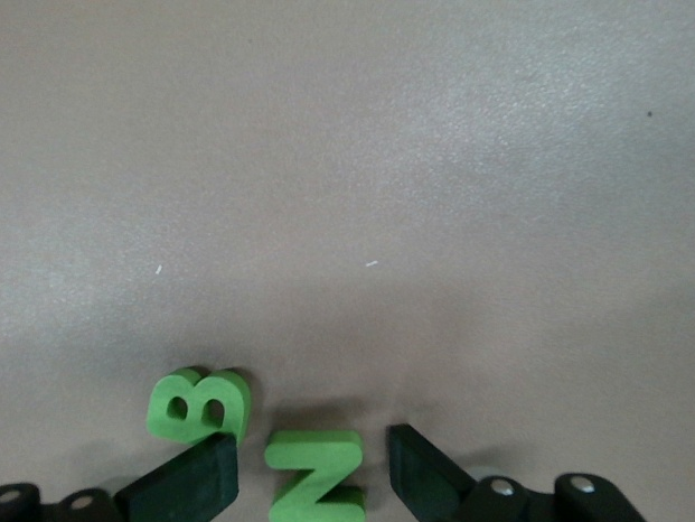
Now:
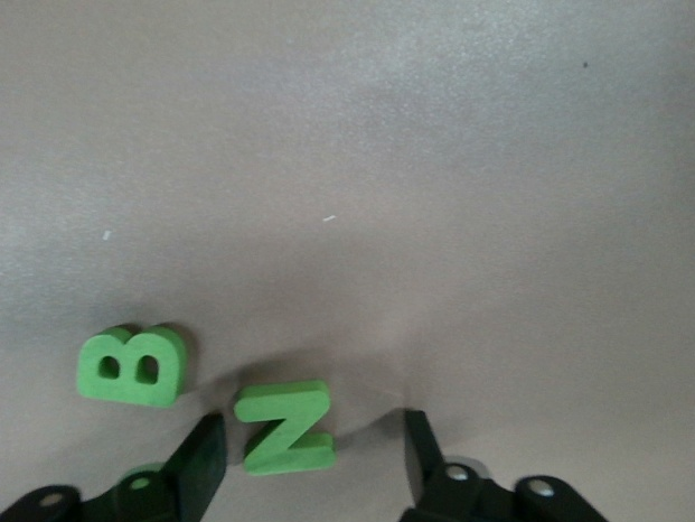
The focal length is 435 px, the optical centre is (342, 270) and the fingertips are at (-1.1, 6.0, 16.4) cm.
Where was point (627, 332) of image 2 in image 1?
out of view
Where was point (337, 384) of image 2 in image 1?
[372, 437]
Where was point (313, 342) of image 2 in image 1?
[350, 390]
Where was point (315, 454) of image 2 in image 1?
[344, 511]
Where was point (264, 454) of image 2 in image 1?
[290, 505]
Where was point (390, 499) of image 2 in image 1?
out of view
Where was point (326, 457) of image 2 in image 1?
[356, 516]
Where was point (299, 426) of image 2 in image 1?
[329, 479]
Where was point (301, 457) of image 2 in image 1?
[329, 513]
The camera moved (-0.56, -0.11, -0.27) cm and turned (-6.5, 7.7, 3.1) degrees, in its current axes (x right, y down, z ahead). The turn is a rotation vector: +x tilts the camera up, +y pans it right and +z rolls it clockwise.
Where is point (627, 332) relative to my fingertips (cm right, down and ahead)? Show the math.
In image 1: out of view, so can't triangulate
Depth by eye ≈ 15.5 cm
Right of the camera = (x - centre x) · depth / focal length = (627 - 342) · 15.5 / 435 = 10.2 cm
Down from the camera = (y - centre y) · depth / focal length = (332 - 270) · 15.5 / 435 = 2.2 cm
From the fingertips = (right, down, depth) - fingertips = (10.2, 2.2, 15.5) - (-1.1, 6.0, 16.4) = (11.3, -3.8, -0.9) cm
Between the fingers? no
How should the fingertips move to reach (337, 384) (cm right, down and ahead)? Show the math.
In image 1: (372, 437)
Lens distortion: small
With the camera's turn undone = (372, 437) rotated by (6.5, -7.7, -3.1) degrees = (321, 382)
Shift in x = 321 - 337 = -16 px
Pixels from centre = 321 - 342 = -21 px
Depth = (focal length · move right - pixels from centre · move ahead) / shift = (435 · (-0.56) - (-21) · (-0.27)) / (-16) = (-243.6 - 5.67) / (-16) = -249.27 / (-16) = 15.6 cm
Right of the camera = (x - centre x) · depth / focal length = (337 - 342) · 15.6 / 435 = -0.2 cm
Down from the camera = (y - centre y) · depth / focal length = (384 - 270) · 15.6 / 435 = 4.1 cm
From the fingertips = (right, down, depth) - fingertips = (-0.2, 4.1, 15.6) - (-1.1, 6.0, 16.4) = (0.9, -1.9, -0.8) cm
Between the fingers? no
